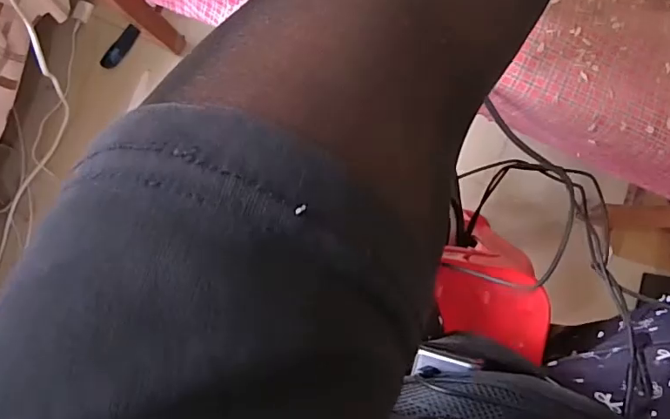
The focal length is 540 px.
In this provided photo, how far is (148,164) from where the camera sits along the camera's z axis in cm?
10.5

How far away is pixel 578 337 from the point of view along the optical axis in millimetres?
722

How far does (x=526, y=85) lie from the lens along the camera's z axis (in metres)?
0.309

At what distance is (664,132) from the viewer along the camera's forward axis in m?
0.303

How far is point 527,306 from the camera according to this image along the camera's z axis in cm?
58.8

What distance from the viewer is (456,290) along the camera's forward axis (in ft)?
1.968
